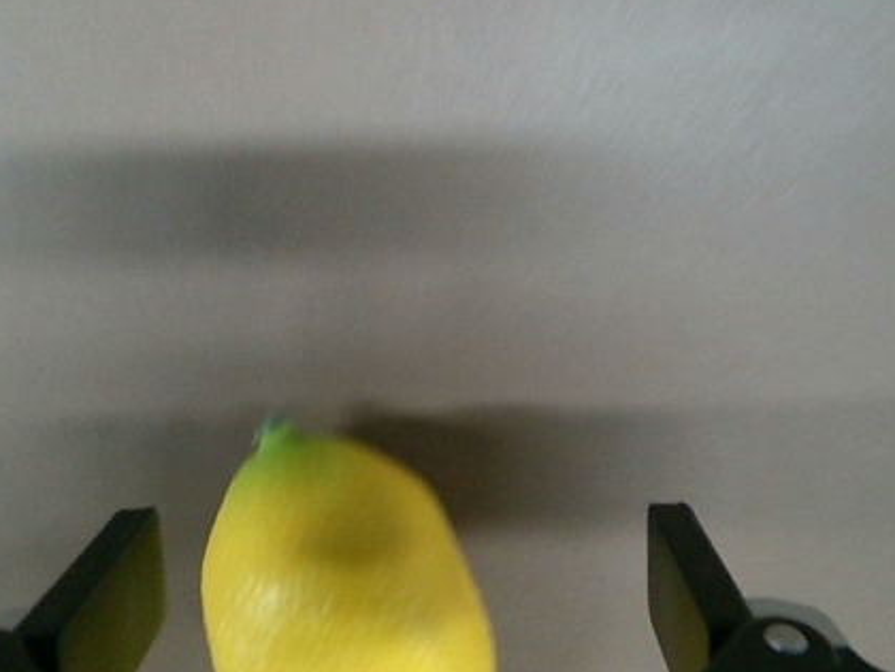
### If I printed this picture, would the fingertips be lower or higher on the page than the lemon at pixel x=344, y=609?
higher

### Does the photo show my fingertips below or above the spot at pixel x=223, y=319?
below

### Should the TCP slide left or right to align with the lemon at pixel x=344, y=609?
left

